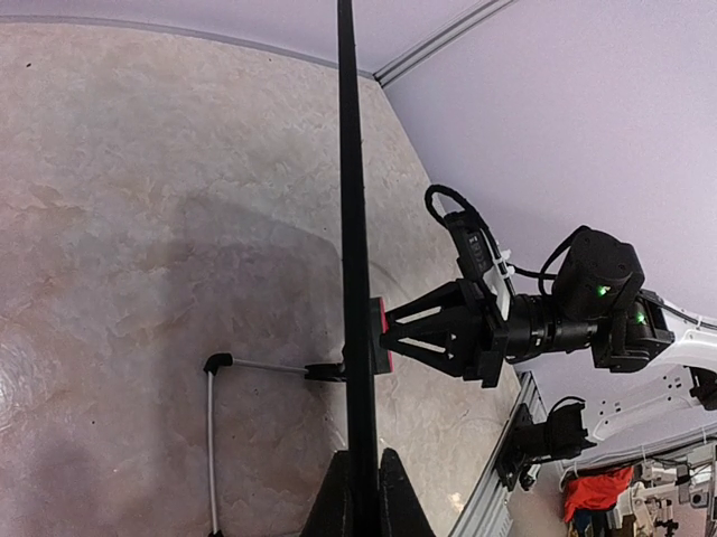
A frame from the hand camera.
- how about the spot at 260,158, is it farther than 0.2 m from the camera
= yes
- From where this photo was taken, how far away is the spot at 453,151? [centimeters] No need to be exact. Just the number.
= 79
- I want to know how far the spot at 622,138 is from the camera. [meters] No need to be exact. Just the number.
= 0.59
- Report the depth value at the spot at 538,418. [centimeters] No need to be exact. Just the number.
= 77
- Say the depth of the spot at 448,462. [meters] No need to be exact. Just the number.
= 0.48
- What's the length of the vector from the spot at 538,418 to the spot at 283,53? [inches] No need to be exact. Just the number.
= 34
